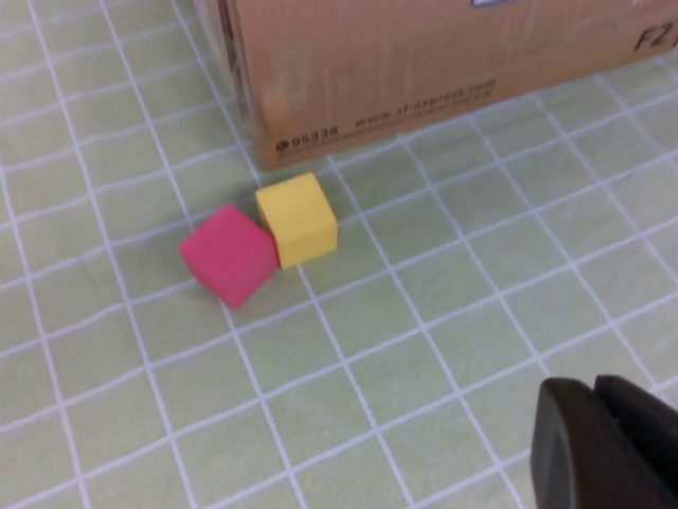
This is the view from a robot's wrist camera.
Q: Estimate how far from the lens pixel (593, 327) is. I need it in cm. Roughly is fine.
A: Around 36 cm
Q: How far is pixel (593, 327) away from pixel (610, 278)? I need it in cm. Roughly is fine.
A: Around 3 cm
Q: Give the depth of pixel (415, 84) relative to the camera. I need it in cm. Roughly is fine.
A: Around 38 cm
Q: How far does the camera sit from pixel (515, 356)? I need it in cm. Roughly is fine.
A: Around 35 cm
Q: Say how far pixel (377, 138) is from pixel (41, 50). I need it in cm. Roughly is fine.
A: Around 25 cm
